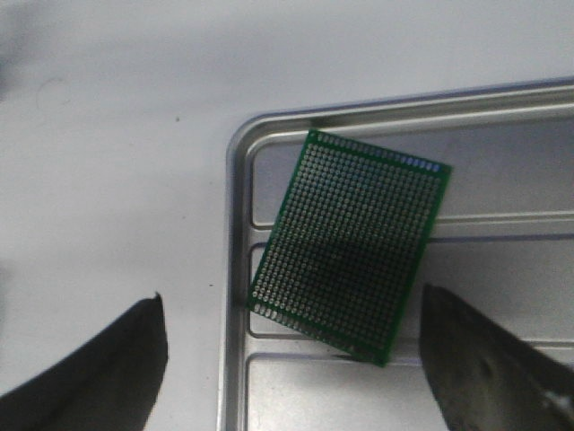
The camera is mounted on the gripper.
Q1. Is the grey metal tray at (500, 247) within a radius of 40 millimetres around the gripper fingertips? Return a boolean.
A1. false

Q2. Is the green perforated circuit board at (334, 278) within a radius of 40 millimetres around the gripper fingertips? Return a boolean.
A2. false

